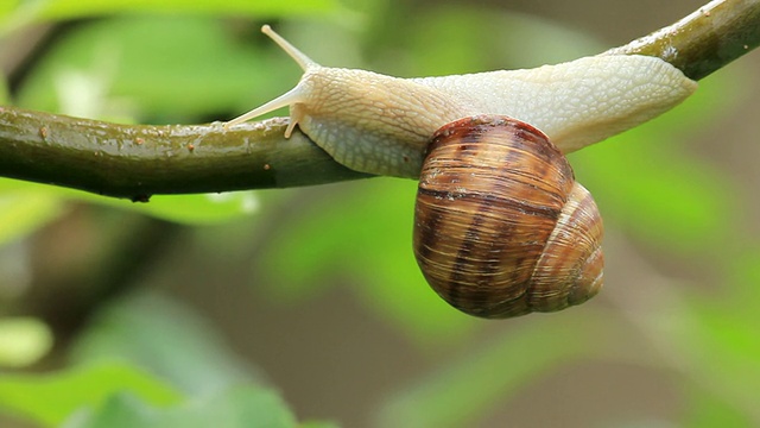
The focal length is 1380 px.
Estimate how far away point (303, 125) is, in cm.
23.6
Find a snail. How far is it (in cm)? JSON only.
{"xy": [488, 164], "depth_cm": 25.2}
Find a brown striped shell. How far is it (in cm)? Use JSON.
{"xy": [505, 220], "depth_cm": 25.2}
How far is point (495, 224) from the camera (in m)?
0.251
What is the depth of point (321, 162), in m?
0.234
